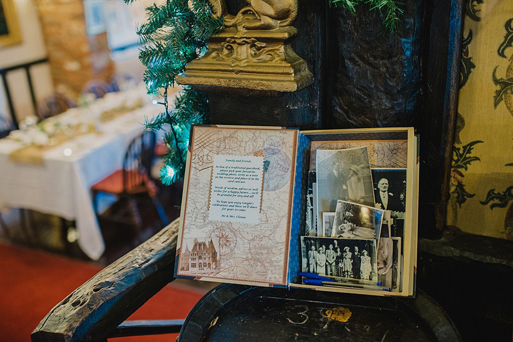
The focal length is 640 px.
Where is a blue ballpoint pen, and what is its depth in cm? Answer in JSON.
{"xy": [342, 284], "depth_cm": 101.2}
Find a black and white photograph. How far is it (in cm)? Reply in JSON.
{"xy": [340, 257], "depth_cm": 102.0}
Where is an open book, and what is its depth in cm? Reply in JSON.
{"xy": [286, 213], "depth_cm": 101.0}
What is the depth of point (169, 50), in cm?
107.2
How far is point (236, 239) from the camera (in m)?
1.029
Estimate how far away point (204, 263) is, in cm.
103.6
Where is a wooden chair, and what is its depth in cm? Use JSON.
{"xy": [233, 308], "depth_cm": 106.0}
